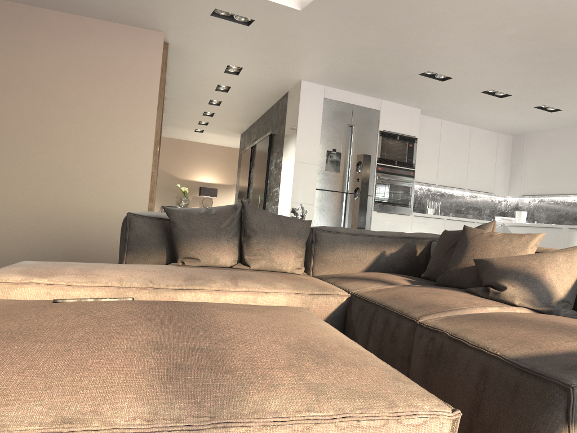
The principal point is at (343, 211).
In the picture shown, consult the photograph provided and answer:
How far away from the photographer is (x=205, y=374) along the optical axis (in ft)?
2.88

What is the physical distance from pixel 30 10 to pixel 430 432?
5.30 m

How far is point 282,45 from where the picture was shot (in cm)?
508

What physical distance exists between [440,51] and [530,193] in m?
3.99

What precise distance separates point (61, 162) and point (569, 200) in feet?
22.8

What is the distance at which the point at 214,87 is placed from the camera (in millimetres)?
6912

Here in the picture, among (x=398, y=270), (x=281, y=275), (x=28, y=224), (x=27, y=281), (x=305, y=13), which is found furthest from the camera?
(x=28, y=224)

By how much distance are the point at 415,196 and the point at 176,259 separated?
5550 millimetres

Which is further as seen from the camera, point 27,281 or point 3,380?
point 27,281

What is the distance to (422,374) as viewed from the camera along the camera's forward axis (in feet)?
5.33

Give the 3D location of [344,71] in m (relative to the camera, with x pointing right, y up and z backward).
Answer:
(0.01, 1.62, -5.76)

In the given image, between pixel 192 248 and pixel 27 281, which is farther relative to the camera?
pixel 192 248

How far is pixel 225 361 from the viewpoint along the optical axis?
940mm

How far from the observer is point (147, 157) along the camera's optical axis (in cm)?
494

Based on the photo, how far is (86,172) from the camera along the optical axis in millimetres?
4744

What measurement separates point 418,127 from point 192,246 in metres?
5.10

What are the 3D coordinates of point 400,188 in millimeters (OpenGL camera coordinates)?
(811, 333, -7011)

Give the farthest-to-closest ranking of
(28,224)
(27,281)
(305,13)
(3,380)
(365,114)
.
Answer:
1. (365,114)
2. (28,224)
3. (305,13)
4. (27,281)
5. (3,380)

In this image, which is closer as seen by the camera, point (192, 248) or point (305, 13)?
point (192, 248)

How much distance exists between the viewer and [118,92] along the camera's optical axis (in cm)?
484

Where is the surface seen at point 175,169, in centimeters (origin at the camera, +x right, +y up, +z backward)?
(-403, 100, -1192)

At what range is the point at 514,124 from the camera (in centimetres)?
761

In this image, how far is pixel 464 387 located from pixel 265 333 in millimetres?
625
